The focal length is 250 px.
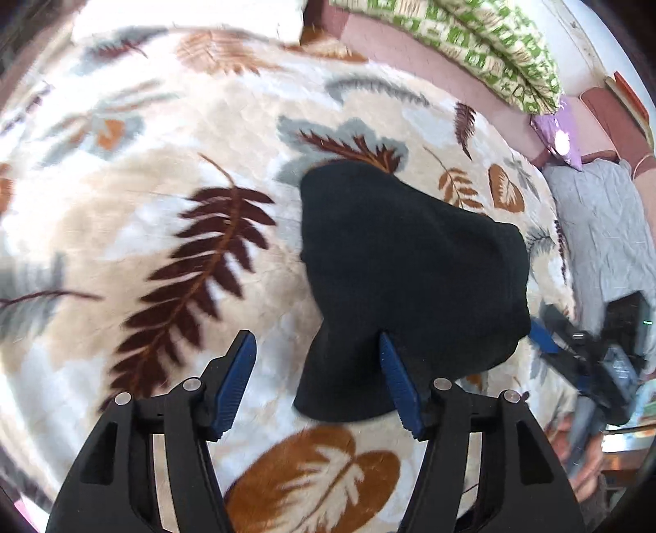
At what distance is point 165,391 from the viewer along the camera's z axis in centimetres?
10.8

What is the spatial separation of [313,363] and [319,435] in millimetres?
56

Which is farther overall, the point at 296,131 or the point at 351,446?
the point at 296,131

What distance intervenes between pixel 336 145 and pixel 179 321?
196 mm

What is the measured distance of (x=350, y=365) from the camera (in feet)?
0.360

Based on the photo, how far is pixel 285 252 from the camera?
0.162 metres

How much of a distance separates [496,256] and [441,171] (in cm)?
16.9

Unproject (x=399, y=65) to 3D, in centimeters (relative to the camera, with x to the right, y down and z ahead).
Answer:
(15.9, -39.0, 34.6)

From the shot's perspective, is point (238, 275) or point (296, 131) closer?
point (238, 275)

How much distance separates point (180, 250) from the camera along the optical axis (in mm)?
136

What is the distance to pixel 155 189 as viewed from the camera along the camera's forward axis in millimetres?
139

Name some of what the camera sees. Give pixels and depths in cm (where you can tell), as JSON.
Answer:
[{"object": "leaf-patterned blanket", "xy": [163, 172], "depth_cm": 14.4}, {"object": "green-and-white patterned pillow", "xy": [492, 53]}, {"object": "black pants", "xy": [410, 267], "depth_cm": 12.0}]

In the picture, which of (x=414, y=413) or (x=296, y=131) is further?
(x=296, y=131)

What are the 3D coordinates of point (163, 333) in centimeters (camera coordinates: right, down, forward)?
(-8.4, 3.5, 11.8)

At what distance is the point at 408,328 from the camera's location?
116 millimetres

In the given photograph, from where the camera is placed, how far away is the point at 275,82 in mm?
220

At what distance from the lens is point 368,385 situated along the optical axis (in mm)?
112

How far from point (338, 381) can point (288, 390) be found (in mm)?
40
